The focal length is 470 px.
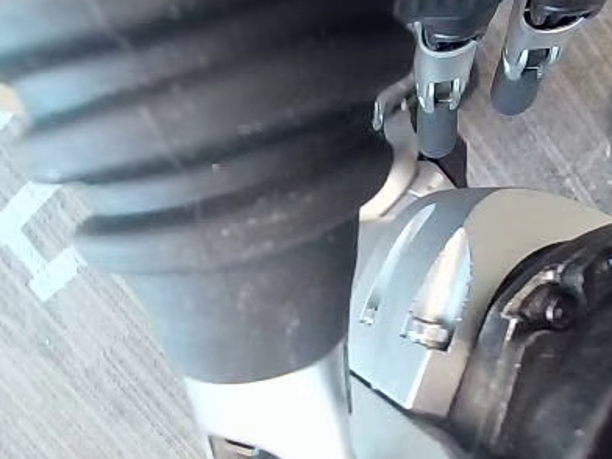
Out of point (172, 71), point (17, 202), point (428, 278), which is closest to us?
point (172, 71)

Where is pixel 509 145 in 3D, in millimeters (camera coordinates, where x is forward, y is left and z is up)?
(557, -233, 94)

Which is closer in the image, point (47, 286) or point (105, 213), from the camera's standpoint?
point (105, 213)

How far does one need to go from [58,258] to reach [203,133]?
736mm

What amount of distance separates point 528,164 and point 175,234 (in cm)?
57.7

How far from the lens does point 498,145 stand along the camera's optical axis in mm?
560

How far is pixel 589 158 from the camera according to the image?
0.543 metres

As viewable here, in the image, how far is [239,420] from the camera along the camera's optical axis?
64mm

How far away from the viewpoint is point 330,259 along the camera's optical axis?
0.058 m

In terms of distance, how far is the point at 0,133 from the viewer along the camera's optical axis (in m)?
0.655

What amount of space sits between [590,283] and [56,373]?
0.841 m

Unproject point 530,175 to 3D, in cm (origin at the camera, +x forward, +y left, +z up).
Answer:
(56.0, -25.8, 6.1)

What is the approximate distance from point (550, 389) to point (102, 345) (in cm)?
73.9

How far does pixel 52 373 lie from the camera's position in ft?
2.470

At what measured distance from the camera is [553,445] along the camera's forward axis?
0.078 meters

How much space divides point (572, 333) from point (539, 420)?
0.017 metres

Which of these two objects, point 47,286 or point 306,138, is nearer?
point 306,138

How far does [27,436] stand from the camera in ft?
2.654

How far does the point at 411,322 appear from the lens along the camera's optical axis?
0.114 metres

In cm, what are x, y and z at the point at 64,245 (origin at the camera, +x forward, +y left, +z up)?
(67.9, 35.2, -2.4)

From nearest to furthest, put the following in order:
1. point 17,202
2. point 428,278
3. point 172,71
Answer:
point 172,71 < point 428,278 < point 17,202

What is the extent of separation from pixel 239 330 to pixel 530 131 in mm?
569

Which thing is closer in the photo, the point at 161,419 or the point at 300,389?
the point at 300,389
